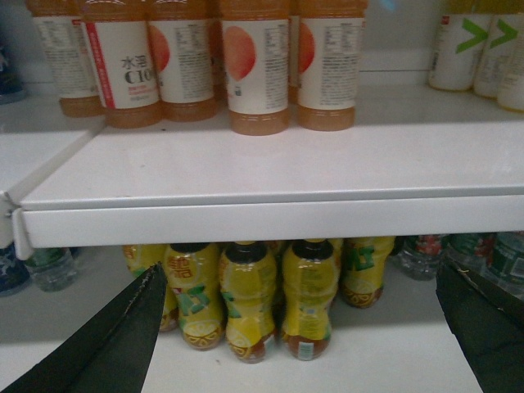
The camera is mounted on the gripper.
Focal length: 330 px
### What three-part shift, in the hand's frame, reaches the white shelf board at pixel (395, 345)? Reply in plain English.
That's 17.0 cm to the right, 33.1 cm down and 21.4 cm forward.

